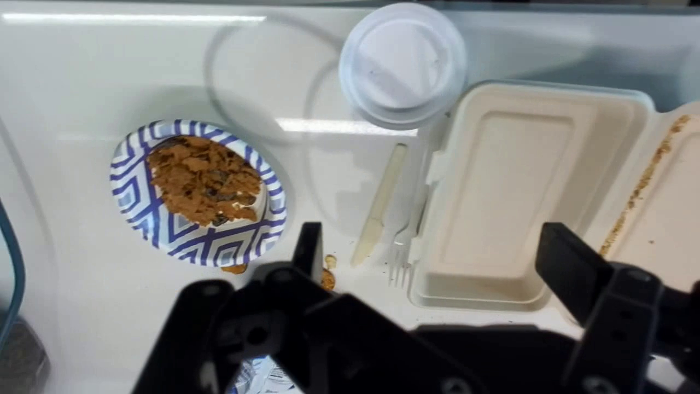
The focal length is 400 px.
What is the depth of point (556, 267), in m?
0.147
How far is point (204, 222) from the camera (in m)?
0.395
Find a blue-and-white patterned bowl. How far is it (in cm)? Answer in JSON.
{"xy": [227, 245], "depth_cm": 38.7}
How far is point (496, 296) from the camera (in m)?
0.408
